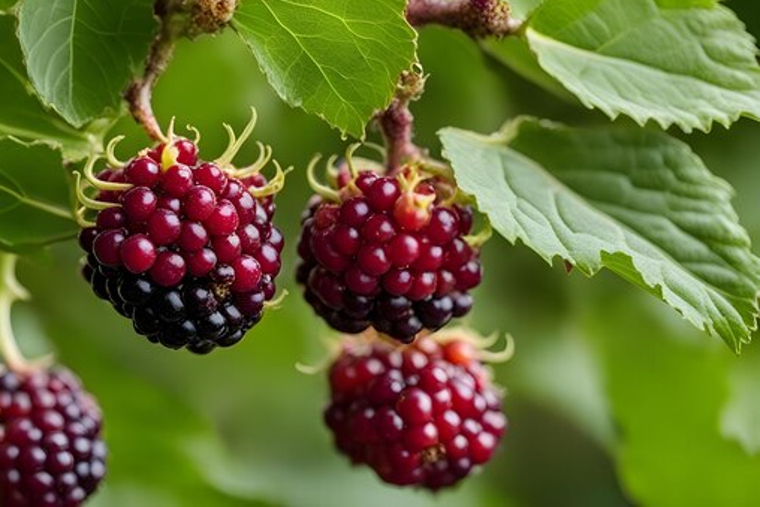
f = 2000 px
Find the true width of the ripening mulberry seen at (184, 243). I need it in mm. 22 mm
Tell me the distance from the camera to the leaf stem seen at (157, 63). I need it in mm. 216 mm
